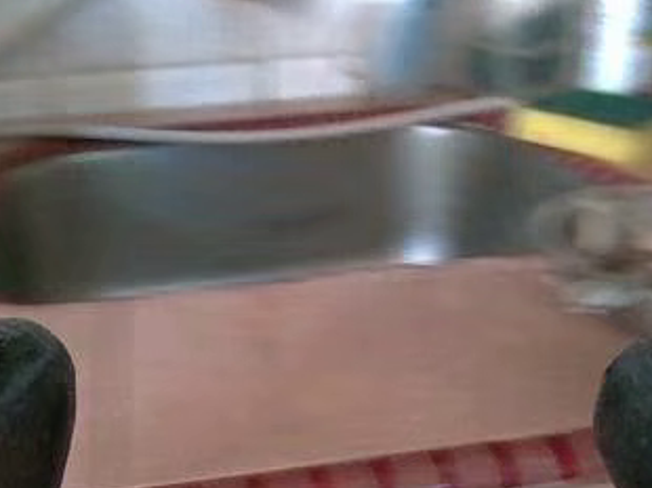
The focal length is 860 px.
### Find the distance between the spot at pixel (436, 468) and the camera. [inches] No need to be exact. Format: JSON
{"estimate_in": 10}

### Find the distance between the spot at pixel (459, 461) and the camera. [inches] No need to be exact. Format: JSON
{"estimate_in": 10}

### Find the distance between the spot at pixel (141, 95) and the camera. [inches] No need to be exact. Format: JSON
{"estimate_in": 29}

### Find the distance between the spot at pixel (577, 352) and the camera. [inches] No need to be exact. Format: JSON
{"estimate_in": 13}

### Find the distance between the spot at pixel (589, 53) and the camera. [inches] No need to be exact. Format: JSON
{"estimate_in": 30}

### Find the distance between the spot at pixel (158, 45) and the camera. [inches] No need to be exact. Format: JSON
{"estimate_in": 29}

